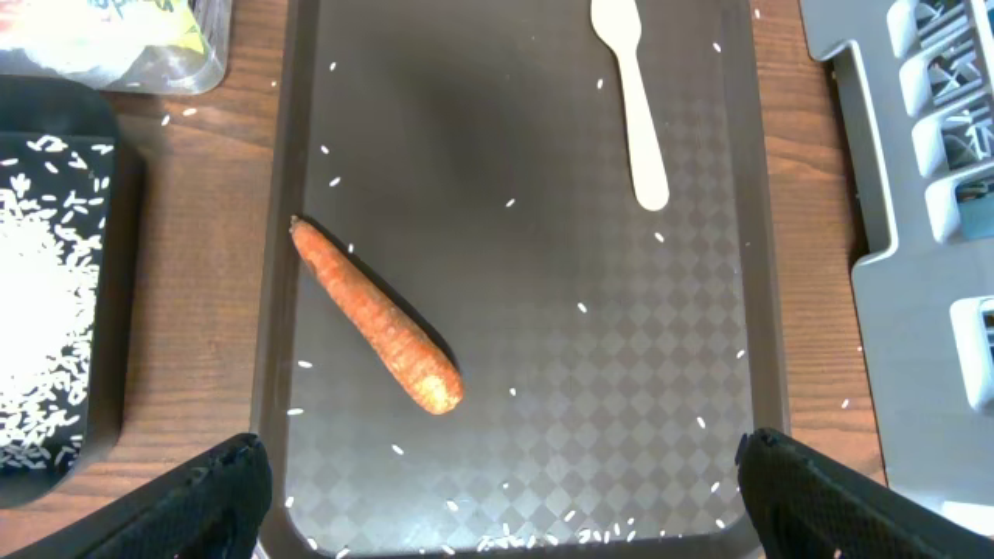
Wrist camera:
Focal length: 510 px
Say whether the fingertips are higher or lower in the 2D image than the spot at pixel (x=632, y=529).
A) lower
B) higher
B
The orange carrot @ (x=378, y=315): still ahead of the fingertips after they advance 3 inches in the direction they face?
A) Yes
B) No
A
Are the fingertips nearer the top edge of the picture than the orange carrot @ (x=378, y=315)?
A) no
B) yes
A
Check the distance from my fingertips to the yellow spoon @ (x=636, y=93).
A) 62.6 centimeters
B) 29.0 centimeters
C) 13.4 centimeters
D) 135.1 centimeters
B
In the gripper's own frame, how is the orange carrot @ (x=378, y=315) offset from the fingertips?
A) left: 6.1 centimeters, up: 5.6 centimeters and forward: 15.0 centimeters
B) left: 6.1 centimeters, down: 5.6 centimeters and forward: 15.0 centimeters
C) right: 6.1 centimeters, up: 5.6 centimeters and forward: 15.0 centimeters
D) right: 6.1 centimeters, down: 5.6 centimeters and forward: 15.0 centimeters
B
